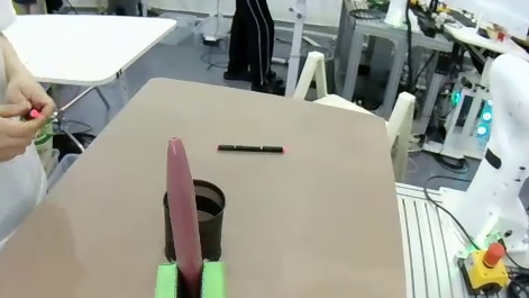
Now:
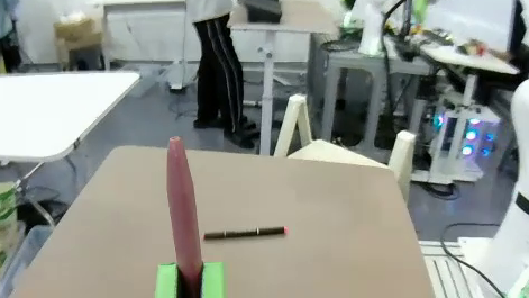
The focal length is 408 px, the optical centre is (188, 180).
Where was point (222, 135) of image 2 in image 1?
[250, 87]
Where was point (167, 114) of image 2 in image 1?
[200, 63]
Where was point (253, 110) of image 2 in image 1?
[282, 67]
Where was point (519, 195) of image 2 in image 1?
[488, 151]
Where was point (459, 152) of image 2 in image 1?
[474, 130]
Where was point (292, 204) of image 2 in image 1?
[293, 133]
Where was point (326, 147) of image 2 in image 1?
[337, 100]
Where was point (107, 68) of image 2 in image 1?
[144, 15]
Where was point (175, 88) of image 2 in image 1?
[209, 40]
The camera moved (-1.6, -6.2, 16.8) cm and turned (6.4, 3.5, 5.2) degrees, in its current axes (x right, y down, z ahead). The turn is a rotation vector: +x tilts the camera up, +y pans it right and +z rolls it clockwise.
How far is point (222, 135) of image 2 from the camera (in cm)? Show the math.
Same point in image 1: (250, 87)
Lens distortion: small
Without the rotation = (250, 87) rotated by (-6.4, -3.5, -5.2) degrees = (217, 130)
Parallax in x = 217 − 222 = -5 px, too small to triangulate
Estimated depth ≈ 294.2 cm
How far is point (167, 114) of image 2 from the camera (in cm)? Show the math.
Same point in image 1: (200, 63)
Lens distortion: small
Without the rotation = (200, 63) rotated by (-6.4, -3.5, -5.2) degrees = (167, 111)
Parallax in y = 111 − 114 = -3 px, too small to triangulate
Estimated depth ≈ 326.7 cm
